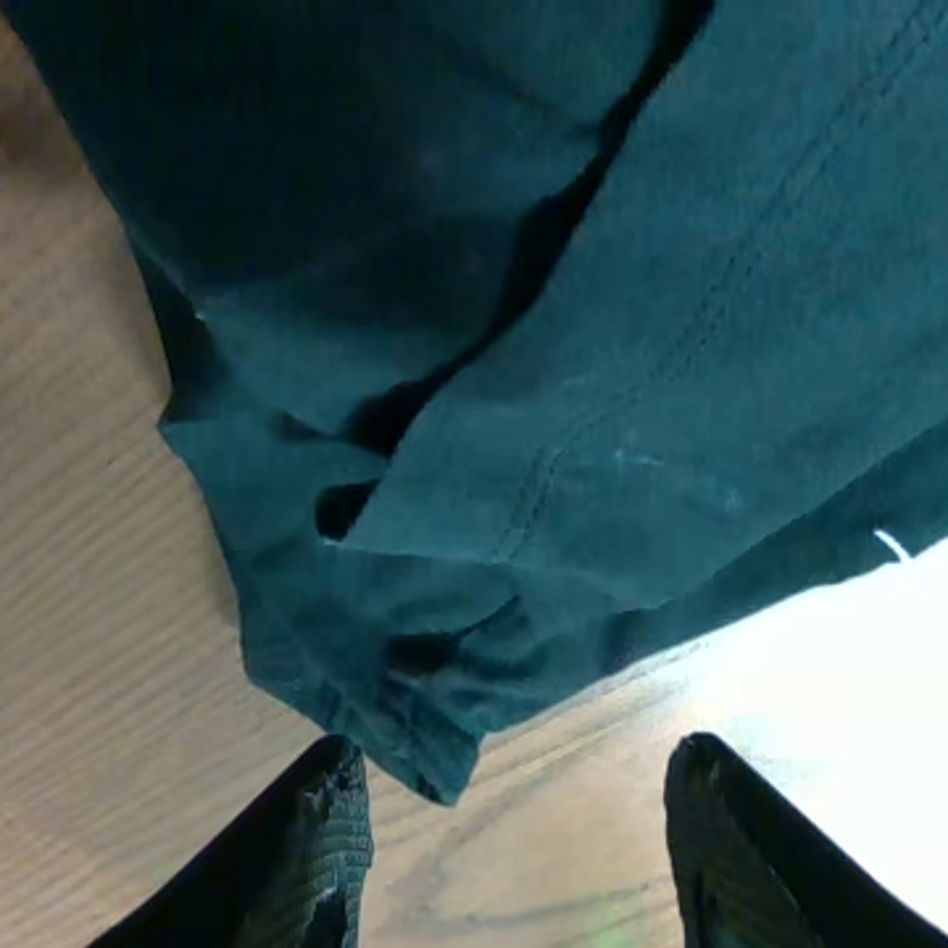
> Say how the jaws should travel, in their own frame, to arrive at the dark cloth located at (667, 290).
22 mm to the right; 42 mm up; 52 mm forward.
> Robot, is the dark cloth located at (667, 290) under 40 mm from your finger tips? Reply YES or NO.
NO.
